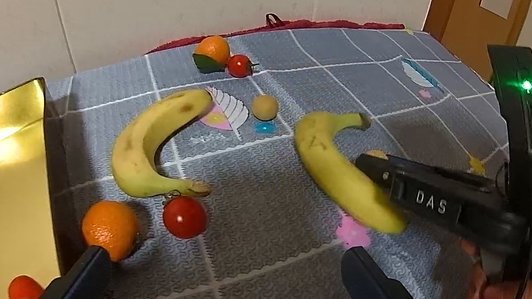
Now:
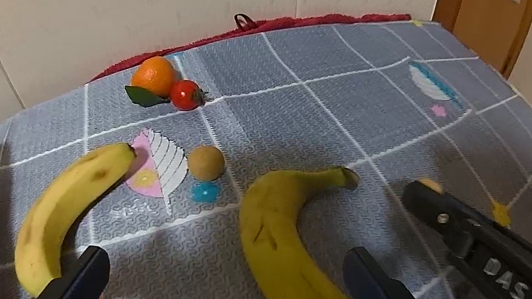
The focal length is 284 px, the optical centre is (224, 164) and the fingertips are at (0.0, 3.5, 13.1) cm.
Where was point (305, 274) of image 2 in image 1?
[348, 166]
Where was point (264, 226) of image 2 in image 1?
[315, 137]
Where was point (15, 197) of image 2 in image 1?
[90, 132]
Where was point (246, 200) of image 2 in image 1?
[297, 129]
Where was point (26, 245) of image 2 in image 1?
[127, 151]
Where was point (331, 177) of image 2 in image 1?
[353, 119]
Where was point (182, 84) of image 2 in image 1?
[237, 57]
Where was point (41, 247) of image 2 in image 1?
[142, 153]
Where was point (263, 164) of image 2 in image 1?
[303, 113]
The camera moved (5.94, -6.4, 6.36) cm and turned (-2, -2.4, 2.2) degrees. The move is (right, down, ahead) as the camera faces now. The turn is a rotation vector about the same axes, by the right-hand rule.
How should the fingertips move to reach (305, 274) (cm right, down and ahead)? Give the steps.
Match in image 1: (348, 166)
Lens distortion: too large to triangulate
Depth by eye: about 12.3 cm
Right of the camera: about 3.8 cm
Down from the camera: about 5.2 cm
From the fingertips = (right, down, depth) - fingertips = (3.8, 5.2, 12.3) - (0.0, 3.5, 13.1) = (3.8, 1.7, -0.8) cm
Would the fingertips close on that exact spot? maybe
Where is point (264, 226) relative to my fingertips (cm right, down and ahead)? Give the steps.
Match in image 1: (315, 137)
Lens distortion: small
With the camera's turn undone = (315, 137) rotated by (2, 2.4, -2.2) degrees = (327, 123)
Parallax in y = 123 - 226 = -103 px
Pixels from centre = 123 - 164 = -41 px
Depth = (focal length * move down - pixels from centre * move ahead) / parallax = (284 * (-6.4) - (-41) * 6.36) / (-103) = (-1817.6 - (-260.76)) / (-103) = -1556.84 / (-103) = 15.1 cm
Right of the camera = (x - centre x) * depth / focal length = (264 - 224) * 15.1 / 284 = 2.1 cm
Down from the camera = (y - centre y) * depth / focal length = (226 - 164) * 15.1 / 284 = 3.3 cm
From the fingertips = (right, down, depth) - fingertips = (2.1, 3.3, 15.1) - (0.0, 3.5, 13.1) = (2.1, -0.2, 2.0) cm
Would the fingertips close on that exact spot? no
